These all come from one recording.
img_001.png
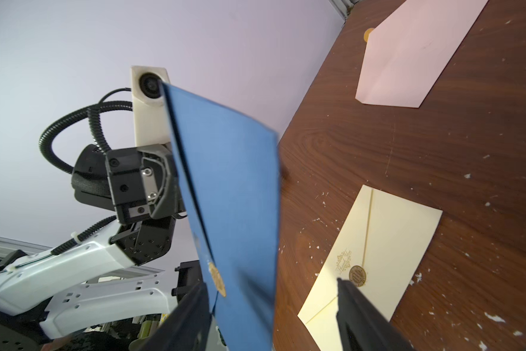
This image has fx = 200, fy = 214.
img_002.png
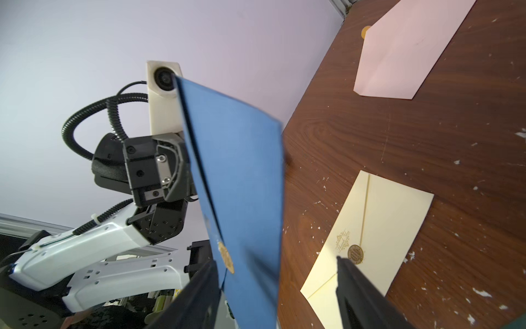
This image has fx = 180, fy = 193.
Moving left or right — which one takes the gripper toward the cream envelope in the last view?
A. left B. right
B

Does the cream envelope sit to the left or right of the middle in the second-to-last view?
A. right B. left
A

